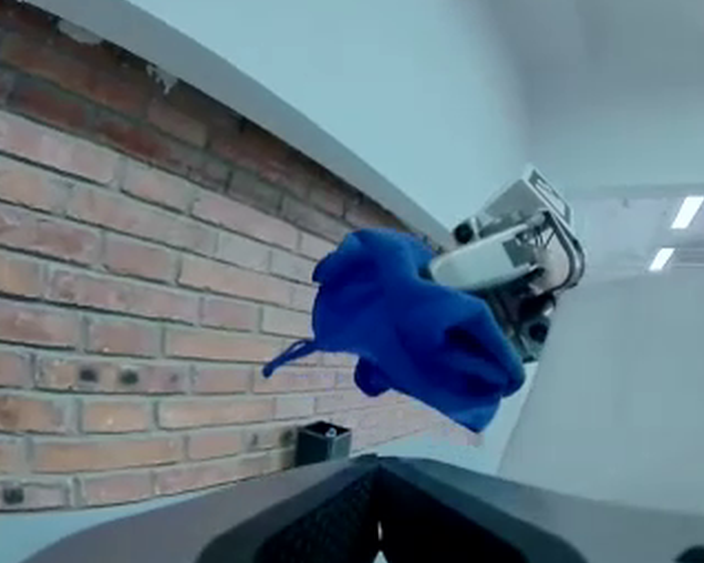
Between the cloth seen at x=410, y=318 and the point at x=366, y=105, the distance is 0.658 m.
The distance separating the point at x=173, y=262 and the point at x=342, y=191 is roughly 0.453 m.
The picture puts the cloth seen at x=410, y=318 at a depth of 0.155 m.
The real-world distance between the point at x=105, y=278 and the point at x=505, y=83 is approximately 2.082 m.
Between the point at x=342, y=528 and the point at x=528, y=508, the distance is 0.051 m.
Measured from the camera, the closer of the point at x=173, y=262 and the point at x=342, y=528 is the point at x=342, y=528.
